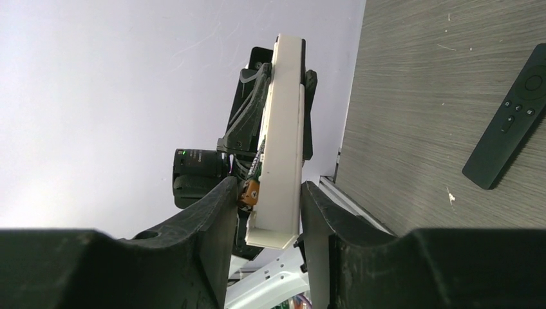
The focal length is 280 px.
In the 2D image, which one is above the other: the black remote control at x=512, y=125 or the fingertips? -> the black remote control at x=512, y=125
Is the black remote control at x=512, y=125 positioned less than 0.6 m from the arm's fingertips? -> yep
